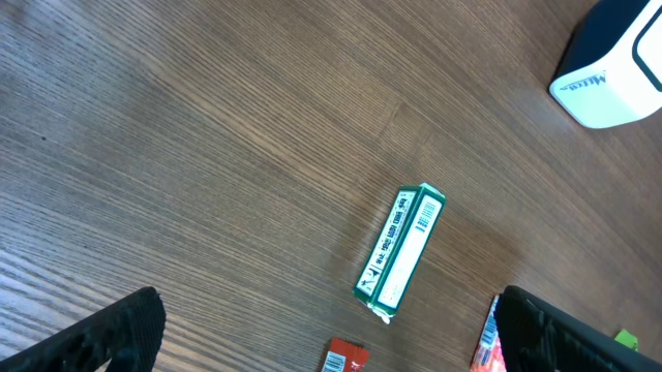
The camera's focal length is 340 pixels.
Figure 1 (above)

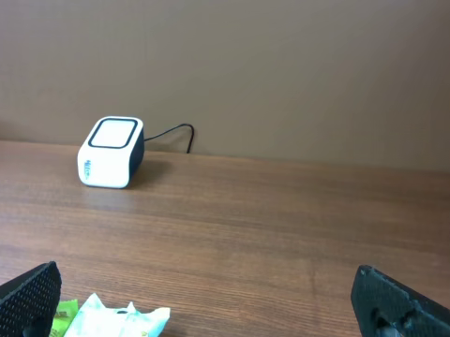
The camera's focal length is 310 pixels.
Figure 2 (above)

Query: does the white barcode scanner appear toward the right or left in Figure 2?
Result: Left.
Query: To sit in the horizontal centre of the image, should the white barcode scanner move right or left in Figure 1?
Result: Left.
